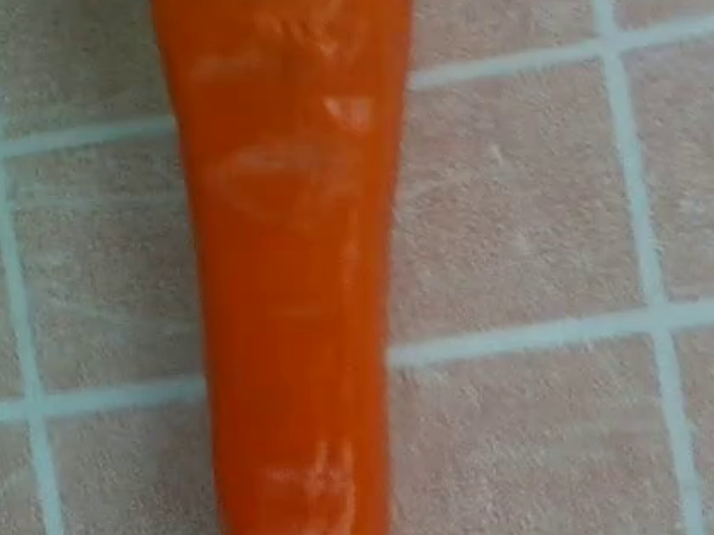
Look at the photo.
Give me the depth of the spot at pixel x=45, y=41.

0.179 m

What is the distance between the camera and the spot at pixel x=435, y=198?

0.178 m

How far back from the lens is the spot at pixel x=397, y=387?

0.180 m

